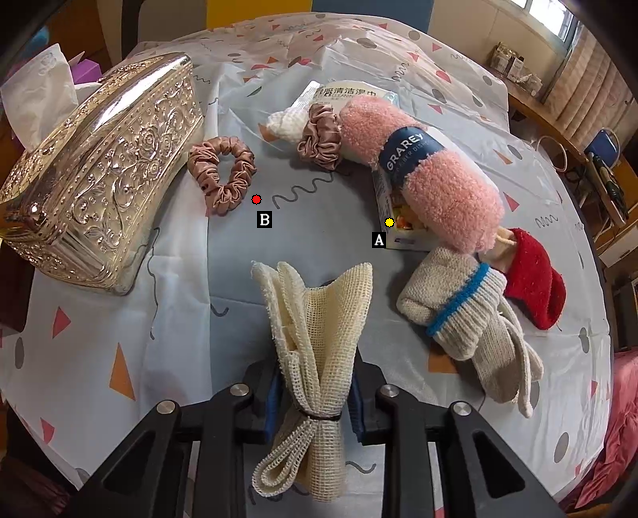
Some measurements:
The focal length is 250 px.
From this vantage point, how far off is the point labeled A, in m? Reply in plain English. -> It's about 0.146 m away.
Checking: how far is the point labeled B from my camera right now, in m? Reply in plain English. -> 0.167 m or so.
